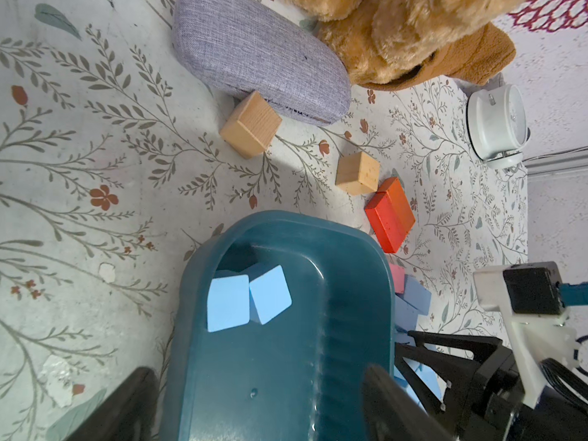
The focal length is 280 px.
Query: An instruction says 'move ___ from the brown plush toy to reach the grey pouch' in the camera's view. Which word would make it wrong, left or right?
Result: Right.
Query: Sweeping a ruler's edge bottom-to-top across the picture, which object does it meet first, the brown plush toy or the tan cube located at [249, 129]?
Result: The tan cube.
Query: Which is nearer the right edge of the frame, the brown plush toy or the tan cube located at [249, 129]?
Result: The brown plush toy.
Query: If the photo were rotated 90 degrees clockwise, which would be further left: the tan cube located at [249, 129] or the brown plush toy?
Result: The tan cube.
